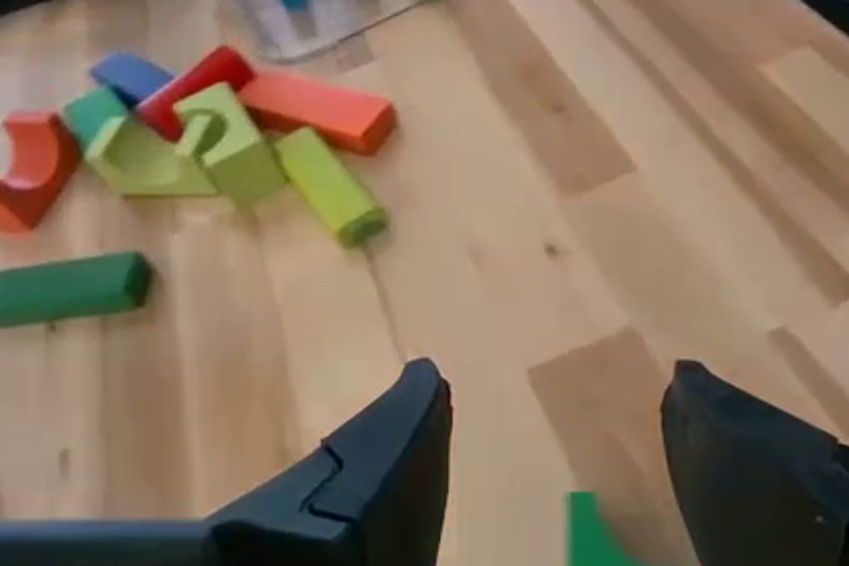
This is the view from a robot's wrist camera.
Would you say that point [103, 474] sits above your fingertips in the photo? No
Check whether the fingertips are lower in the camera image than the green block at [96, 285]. Yes
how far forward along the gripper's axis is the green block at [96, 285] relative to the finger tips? Approximately 0.172 meters
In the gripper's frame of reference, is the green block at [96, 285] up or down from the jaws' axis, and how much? Down 0.044 meters
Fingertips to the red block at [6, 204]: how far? Approximately 0.336 meters
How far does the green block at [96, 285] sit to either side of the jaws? Left 0.189 meters
